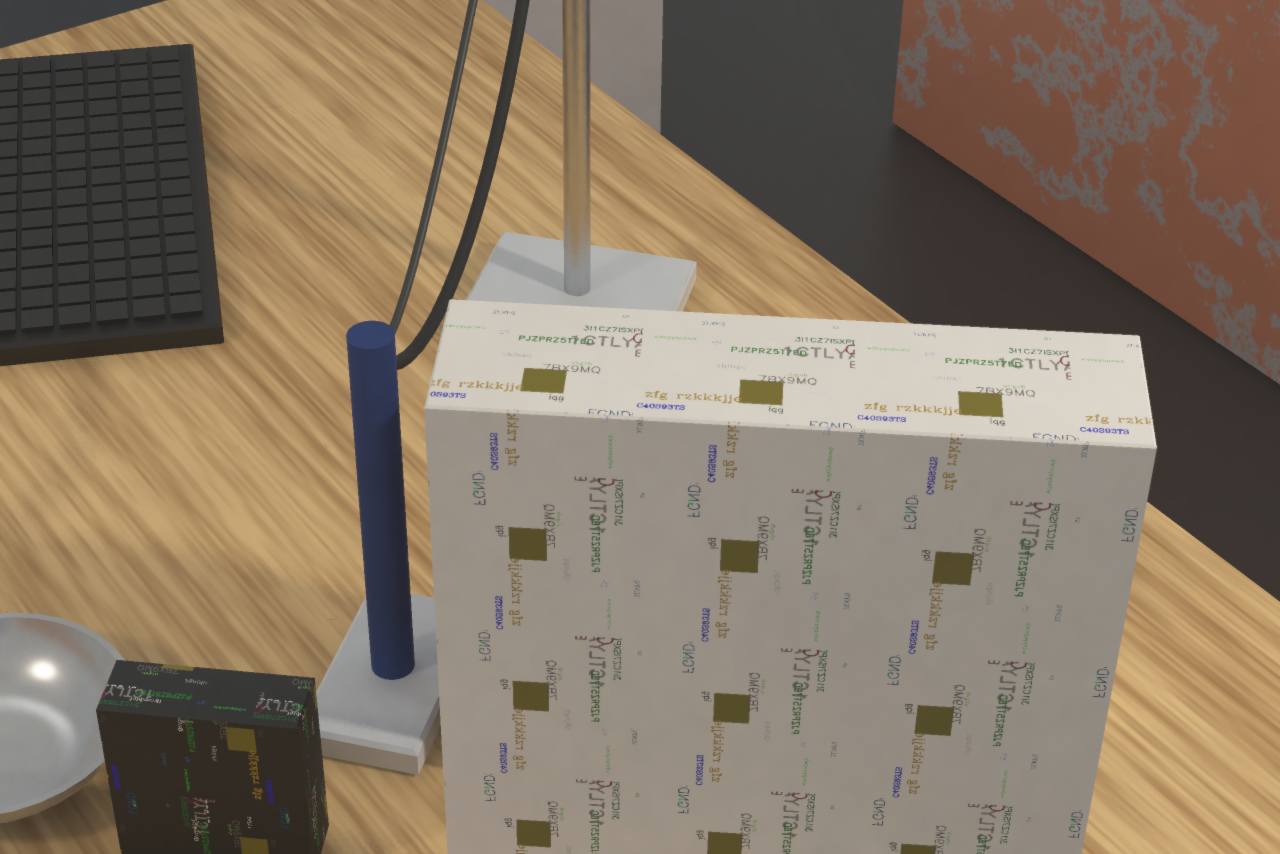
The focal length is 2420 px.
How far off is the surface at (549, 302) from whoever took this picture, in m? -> 1.27
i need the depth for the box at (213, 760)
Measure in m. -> 0.94
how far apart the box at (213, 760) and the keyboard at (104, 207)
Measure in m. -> 0.48
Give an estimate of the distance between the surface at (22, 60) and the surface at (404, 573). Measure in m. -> 0.60
